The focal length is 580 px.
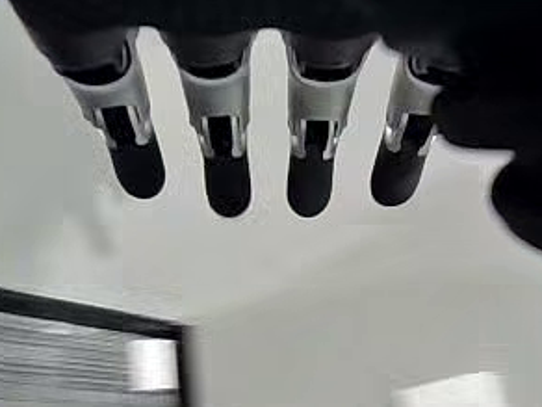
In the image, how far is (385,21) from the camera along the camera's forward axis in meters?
0.073

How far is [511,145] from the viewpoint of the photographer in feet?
0.242

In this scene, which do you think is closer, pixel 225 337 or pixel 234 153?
pixel 234 153

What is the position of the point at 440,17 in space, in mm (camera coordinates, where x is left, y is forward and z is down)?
(-18, 67, -20)

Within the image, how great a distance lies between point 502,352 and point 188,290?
0.412 meters

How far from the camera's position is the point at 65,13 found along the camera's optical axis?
9.2 cm

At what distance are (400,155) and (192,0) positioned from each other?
0.324 feet

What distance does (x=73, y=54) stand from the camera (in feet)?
0.369

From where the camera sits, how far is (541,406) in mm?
549

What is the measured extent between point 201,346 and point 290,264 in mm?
222

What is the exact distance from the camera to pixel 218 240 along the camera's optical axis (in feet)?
2.547

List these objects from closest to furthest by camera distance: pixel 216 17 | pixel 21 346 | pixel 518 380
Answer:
pixel 216 17, pixel 518 380, pixel 21 346

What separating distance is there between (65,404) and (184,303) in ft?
0.734

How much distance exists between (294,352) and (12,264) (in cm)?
37.5

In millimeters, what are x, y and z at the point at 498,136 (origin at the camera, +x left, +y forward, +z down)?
(-28, 74, -8)

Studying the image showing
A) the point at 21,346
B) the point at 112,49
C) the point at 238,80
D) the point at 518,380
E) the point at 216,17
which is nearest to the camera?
the point at 216,17

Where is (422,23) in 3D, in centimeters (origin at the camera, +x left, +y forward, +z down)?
(-1.7, 6.8, -1.9)

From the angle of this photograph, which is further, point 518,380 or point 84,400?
point 84,400

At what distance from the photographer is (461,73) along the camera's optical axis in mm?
72

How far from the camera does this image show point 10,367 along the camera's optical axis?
0.757 m

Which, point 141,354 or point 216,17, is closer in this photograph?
point 216,17

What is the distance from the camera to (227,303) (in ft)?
2.776
